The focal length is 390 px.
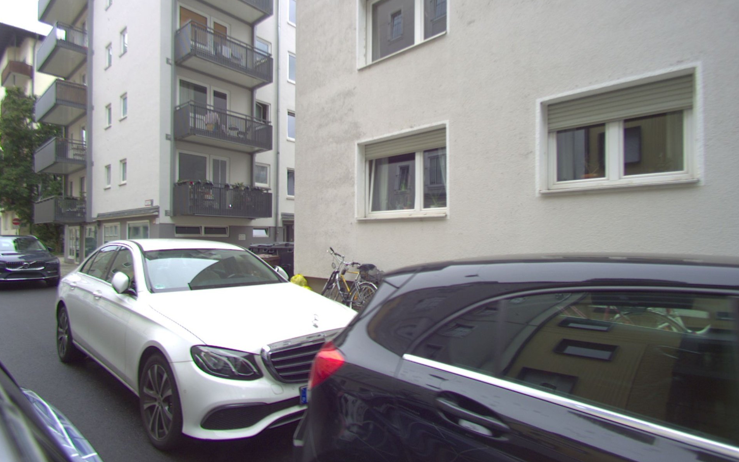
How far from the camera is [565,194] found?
4.95 m

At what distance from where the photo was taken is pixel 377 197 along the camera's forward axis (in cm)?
780

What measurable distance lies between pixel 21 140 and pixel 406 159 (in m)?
35.3

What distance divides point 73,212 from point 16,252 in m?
7.70

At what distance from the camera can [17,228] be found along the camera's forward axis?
3282 centimetres

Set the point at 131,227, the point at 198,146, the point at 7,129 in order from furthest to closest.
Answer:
the point at 7,129 → the point at 131,227 → the point at 198,146

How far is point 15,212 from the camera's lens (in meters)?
29.9

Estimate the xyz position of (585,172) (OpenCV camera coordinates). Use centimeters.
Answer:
(287, -76, 518)

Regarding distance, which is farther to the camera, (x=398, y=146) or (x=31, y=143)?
(x=31, y=143)

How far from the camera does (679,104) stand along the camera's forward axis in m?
4.35

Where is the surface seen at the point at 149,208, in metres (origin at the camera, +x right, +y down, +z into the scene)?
(-8.28, -0.82, 14.41)

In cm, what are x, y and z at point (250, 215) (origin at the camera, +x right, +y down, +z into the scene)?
(-471, -59, 1520)

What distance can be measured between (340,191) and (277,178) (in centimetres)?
1089

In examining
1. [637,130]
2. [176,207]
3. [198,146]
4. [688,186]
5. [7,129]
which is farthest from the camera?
[7,129]

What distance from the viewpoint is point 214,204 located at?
14068mm

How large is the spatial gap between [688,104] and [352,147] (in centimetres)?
501

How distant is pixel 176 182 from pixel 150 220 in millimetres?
1720

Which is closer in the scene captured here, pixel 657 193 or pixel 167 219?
pixel 657 193

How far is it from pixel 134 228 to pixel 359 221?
1304 centimetres

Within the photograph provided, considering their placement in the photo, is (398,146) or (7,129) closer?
(398,146)

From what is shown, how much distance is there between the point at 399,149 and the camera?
22.8ft

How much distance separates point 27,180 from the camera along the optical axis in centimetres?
2974

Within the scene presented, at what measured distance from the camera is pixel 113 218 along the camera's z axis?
649 inches
